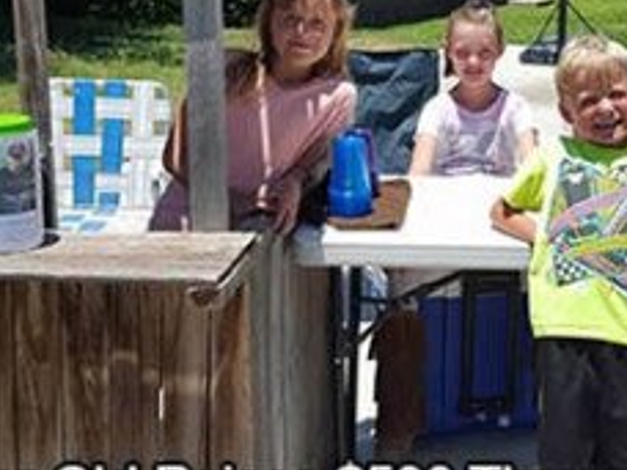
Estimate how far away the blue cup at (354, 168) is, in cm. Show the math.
Endpoints: (351, 128), (351, 219)
True span ≈ 21.3 cm
Apparent span = 219 - 128 = 91 px
Focal length ≈ 1220 px
Depth = focal length · true span / apparent span = 1220 · 21.3 / 91 = 285.6 cm
